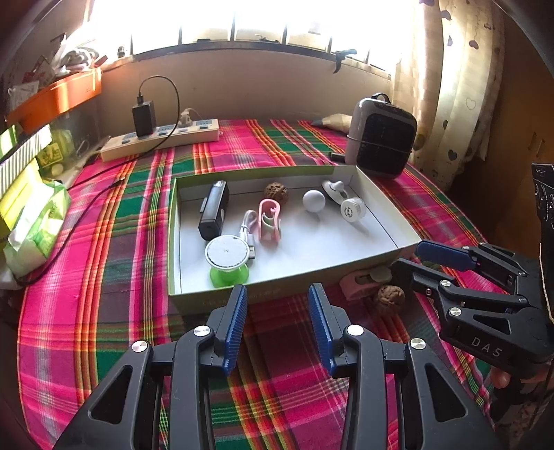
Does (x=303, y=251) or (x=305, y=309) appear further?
(x=303, y=251)

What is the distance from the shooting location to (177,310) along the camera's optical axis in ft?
0.487

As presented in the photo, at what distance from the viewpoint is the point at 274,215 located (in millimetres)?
210

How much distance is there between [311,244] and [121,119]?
22.83 inches

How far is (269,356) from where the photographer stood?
0.448ft

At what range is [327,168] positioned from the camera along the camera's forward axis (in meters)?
0.262

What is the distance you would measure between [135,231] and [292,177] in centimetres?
19.6

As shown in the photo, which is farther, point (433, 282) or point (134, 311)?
point (134, 311)

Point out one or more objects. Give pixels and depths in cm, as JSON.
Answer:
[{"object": "pink clip", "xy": [270, 219], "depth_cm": 21.1}, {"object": "white ball", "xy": [314, 200], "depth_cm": 23.2}, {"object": "walnut", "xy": [275, 194], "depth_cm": 22.6}, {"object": "white cap", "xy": [351, 210], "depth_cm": 22.9}, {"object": "black box", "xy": [214, 212], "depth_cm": 18.9}, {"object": "white tray", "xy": [387, 221], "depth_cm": 23.3}]

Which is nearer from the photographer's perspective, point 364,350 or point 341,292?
point 364,350

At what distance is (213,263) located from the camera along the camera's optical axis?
0.476 ft

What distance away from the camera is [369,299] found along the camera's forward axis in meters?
0.176

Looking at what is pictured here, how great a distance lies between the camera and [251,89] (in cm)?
46.9

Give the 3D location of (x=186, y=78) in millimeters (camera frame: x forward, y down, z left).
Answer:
(396, -399, 229)

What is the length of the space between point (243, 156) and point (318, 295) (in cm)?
27.5

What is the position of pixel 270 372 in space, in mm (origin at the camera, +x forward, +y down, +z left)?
(128, 96, 4)

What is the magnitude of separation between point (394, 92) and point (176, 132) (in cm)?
56.8

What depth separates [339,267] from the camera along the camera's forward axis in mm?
157
